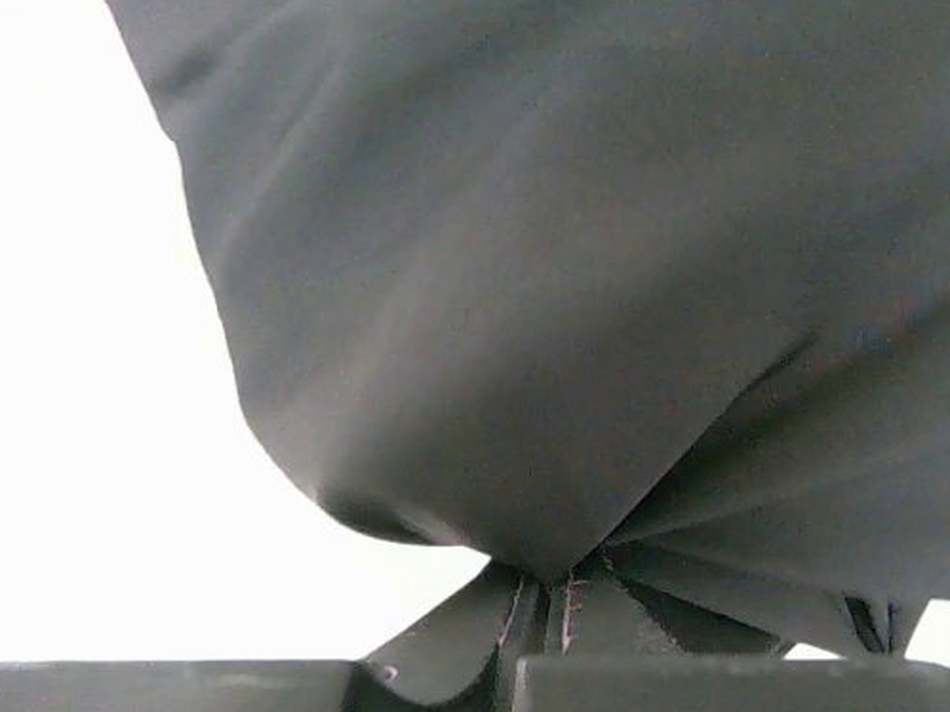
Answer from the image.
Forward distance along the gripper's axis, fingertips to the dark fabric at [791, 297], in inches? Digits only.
0.5
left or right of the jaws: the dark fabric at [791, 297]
right
